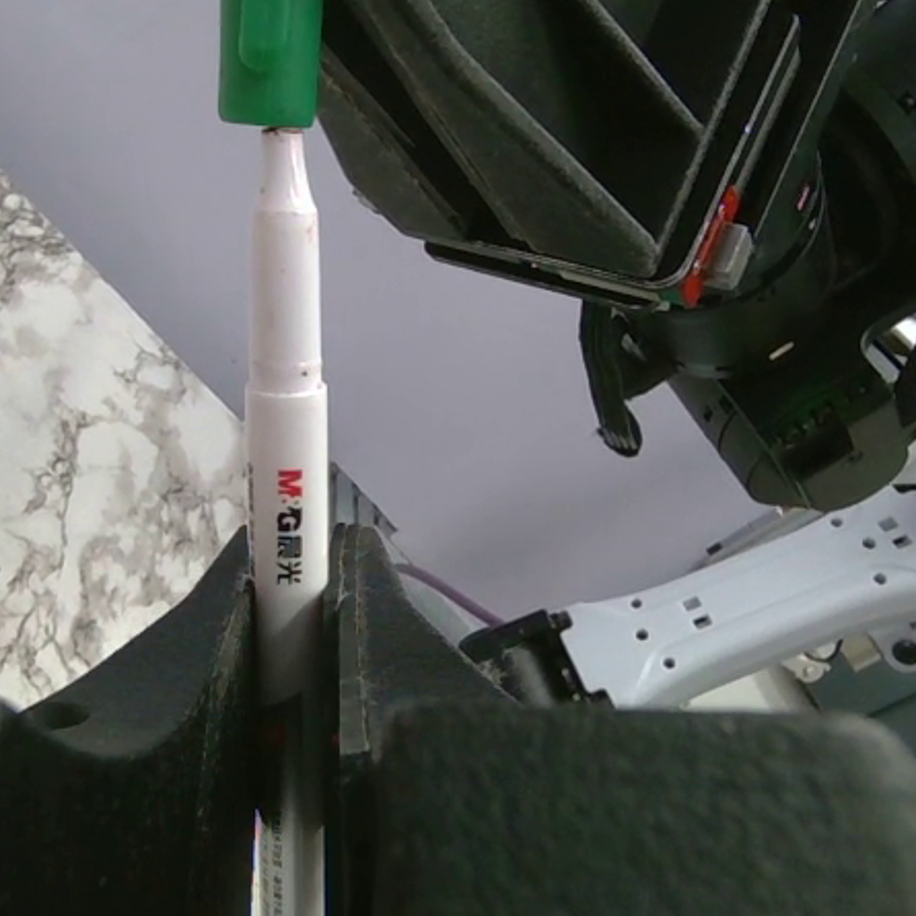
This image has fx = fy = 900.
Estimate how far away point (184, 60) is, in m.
0.600
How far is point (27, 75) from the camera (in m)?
0.601
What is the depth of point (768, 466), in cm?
26.8
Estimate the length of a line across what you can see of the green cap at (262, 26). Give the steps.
Physical size ≈ 1.1 cm
Edges: (222, 26), (320, 28)
Size in the image = √((320 − 222)² + (28 − 26)²) = 98 px
